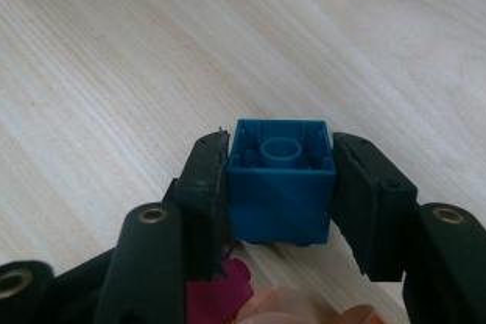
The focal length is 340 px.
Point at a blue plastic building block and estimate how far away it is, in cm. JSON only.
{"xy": [281, 181], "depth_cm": 8.8}
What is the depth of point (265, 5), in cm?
14.3
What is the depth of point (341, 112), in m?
0.13
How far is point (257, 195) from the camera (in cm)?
9.0
